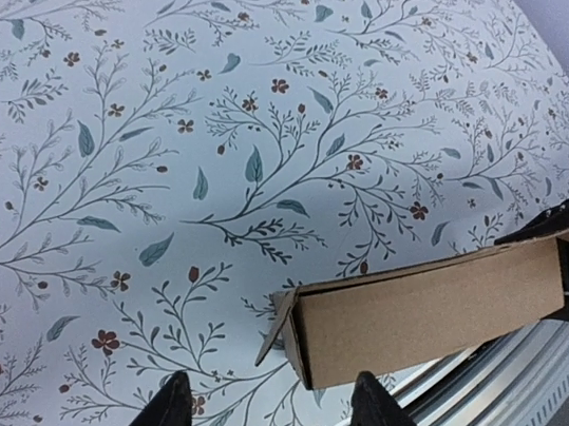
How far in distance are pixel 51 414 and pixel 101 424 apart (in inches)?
1.59

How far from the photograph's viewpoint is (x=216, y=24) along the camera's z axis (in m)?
0.316

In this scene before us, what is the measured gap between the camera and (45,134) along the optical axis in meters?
0.249

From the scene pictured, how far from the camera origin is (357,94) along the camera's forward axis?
33.0cm

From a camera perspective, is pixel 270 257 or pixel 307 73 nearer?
pixel 270 257

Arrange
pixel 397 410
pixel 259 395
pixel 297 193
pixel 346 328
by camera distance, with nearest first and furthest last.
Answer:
1. pixel 397 410
2. pixel 346 328
3. pixel 259 395
4. pixel 297 193

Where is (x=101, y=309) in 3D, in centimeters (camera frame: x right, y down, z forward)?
(-13.0, 7.0, 22.8)

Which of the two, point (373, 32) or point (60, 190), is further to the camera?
point (373, 32)

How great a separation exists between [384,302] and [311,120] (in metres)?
0.188

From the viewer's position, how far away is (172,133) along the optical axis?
0.276 meters

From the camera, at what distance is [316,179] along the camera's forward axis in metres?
0.294

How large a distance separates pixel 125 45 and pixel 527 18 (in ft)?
2.177

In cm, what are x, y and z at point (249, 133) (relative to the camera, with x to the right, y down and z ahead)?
(-2.9, -6.6, 29.2)

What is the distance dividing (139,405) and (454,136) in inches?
14.92

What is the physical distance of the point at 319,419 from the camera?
24.2cm

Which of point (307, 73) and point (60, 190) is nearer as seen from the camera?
point (60, 190)

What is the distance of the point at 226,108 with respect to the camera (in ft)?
0.962

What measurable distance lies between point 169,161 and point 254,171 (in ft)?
0.224

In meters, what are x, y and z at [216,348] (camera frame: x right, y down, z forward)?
(-0.047, 0.097, 0.241)

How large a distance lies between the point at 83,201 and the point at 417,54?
37.5 cm

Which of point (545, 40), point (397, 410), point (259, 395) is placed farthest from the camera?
point (545, 40)

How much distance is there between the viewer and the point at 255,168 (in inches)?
11.20

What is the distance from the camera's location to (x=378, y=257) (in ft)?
0.947
